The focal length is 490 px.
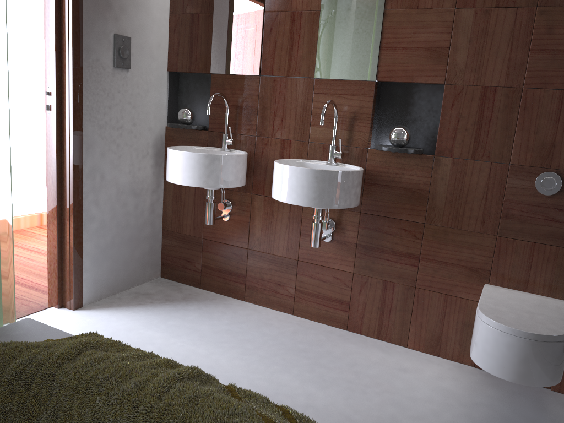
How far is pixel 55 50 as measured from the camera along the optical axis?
2.28 meters

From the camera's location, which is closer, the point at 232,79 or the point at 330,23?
the point at 330,23

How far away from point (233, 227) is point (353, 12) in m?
1.30

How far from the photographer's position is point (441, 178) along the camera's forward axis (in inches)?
87.8

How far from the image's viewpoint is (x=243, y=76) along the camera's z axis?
2.63 meters

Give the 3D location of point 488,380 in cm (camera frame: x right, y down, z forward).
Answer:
(92, 75, 218)

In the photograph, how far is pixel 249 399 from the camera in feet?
3.44

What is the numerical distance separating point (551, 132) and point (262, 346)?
1566 millimetres

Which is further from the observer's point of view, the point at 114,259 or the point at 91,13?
the point at 114,259

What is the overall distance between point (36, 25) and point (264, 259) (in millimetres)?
2688

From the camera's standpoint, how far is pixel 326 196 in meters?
2.10

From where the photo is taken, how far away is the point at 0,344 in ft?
3.71

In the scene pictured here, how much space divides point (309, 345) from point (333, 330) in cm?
24

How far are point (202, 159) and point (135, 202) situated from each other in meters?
0.67

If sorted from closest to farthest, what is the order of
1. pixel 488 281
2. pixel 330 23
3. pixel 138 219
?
pixel 488 281, pixel 330 23, pixel 138 219

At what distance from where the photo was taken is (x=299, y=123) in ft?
8.26

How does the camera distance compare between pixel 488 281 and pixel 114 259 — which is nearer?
pixel 488 281

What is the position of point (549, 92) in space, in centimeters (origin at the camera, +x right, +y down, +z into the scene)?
(109, -48, 198)

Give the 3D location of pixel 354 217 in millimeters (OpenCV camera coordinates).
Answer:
(366, 29, 2450)

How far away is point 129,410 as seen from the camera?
969mm

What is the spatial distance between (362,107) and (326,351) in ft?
3.88

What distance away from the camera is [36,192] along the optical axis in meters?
4.01

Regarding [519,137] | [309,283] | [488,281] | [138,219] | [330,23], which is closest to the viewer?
[519,137]
